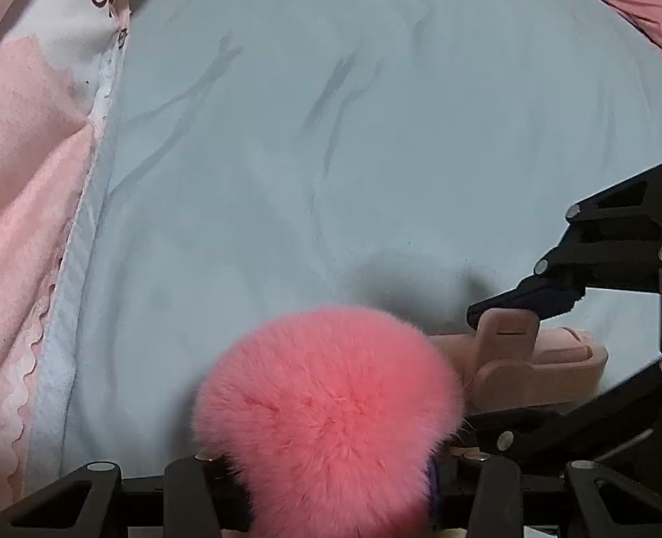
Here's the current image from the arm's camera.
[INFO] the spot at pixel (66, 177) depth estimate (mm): 180
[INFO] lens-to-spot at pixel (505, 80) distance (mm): 383
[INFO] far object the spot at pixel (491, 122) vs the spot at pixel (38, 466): spot at pixel (491, 122)
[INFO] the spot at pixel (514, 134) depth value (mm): 342
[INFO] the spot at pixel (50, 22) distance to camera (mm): 159
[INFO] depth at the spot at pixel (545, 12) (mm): 534
